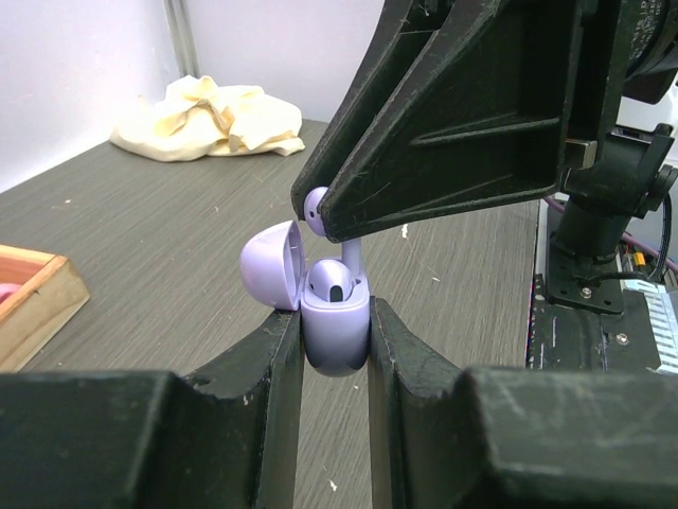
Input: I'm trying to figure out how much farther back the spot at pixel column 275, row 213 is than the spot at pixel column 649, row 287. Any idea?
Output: 10.9 cm.
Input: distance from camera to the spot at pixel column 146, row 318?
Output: 39.7 cm.
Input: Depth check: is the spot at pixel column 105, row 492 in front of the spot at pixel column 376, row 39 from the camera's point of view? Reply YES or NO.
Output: YES.
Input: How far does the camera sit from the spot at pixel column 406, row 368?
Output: 8.3 cm.
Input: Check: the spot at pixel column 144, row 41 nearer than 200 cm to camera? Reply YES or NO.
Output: YES.
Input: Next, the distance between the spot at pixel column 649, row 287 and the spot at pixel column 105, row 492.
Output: 52.7 cm.
